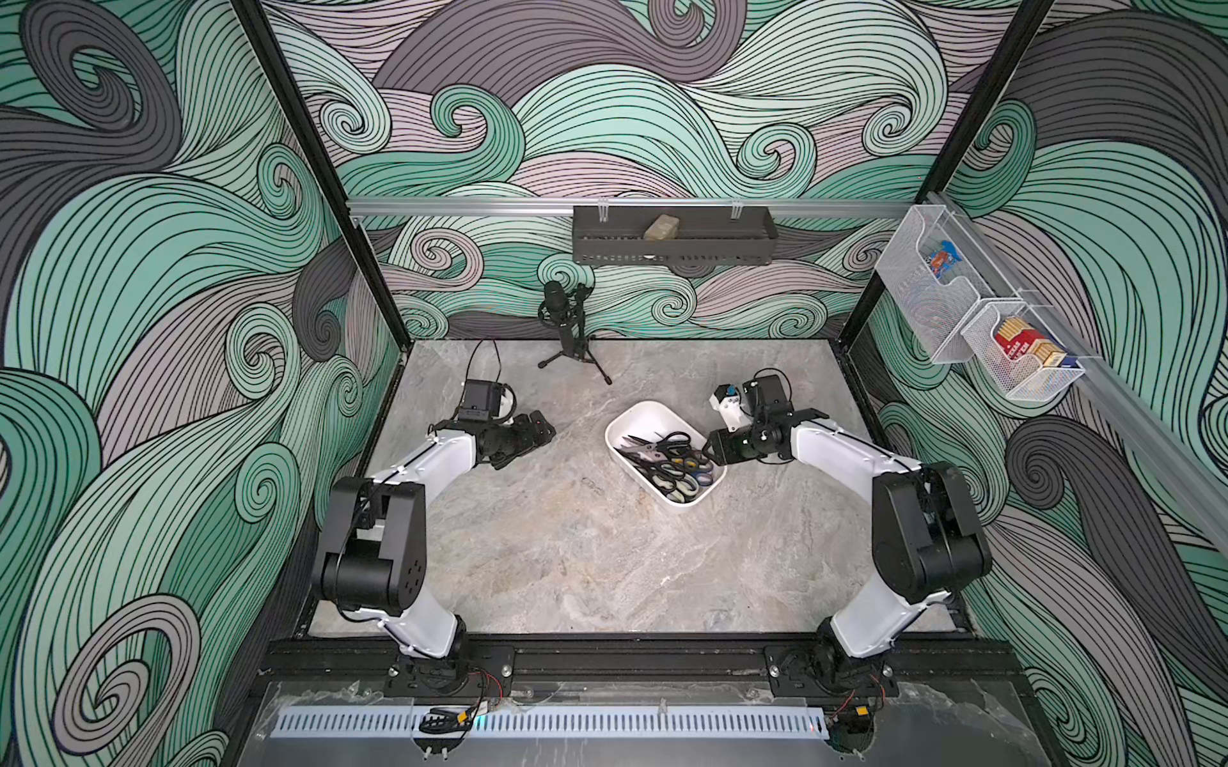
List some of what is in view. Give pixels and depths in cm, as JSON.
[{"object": "black front base rail", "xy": [626, 663], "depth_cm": 76.3}, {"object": "blue red packet", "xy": [946, 254], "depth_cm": 85.1}, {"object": "black microphone on tripod", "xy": [563, 305], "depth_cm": 98.2}, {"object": "red yellow boxes", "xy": [1019, 340], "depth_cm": 67.1}]
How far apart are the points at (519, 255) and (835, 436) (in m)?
0.784
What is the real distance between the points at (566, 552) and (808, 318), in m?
0.862
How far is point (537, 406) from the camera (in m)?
1.106
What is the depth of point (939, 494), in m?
0.514
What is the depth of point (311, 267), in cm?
89.5
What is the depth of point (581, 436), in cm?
105.1
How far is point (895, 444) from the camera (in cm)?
107.7
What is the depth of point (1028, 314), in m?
0.706
